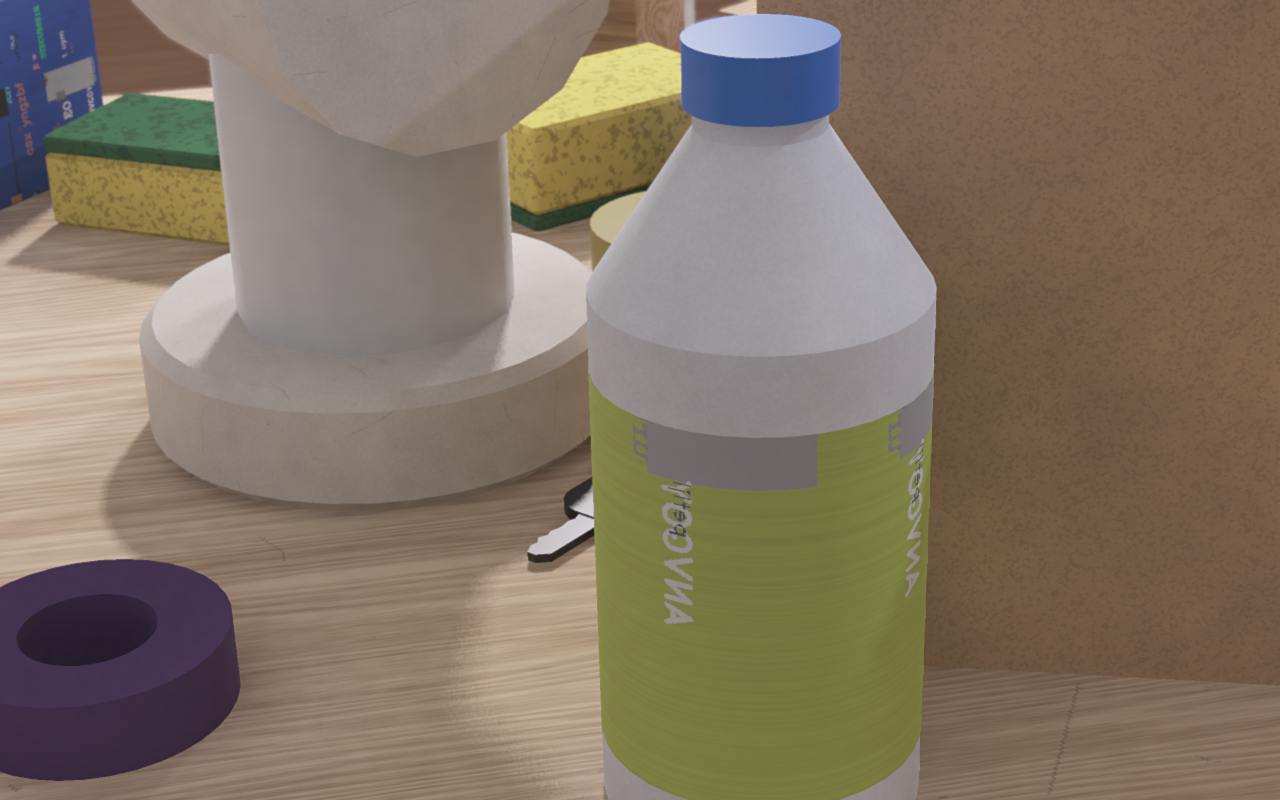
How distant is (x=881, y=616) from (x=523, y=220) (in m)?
0.38

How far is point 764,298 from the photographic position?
40.0 centimetres

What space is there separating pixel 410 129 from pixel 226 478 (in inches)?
4.44

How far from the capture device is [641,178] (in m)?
0.80

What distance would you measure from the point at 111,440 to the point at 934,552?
0.26 metres

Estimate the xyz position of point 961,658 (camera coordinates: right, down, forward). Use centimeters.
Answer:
(7.6, 6.1, 51.5)

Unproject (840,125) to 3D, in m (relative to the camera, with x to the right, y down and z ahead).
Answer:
(0.042, -0.058, 0.464)

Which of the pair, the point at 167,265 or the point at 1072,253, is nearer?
the point at 1072,253

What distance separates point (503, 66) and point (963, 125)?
0.15 metres

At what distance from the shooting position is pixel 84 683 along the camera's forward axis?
0.48m

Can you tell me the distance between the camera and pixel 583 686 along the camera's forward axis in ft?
1.68

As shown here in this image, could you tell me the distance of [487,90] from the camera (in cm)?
56.8

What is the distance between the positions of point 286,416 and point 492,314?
71mm

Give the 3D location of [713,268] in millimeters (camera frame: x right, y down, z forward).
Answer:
(14, -24, 403)

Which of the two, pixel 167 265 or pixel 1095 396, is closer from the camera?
pixel 1095 396

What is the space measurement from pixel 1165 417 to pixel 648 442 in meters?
0.13

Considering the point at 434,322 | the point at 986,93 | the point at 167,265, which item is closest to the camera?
the point at 986,93

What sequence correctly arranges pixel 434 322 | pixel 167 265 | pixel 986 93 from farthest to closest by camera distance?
pixel 167 265, pixel 434 322, pixel 986 93

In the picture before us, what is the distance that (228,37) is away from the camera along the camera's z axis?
555 millimetres

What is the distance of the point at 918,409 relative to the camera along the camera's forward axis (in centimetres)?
42.2

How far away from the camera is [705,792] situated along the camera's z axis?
17.42 inches

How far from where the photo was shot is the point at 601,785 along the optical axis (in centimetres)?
47.6

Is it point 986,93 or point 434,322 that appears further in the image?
point 434,322
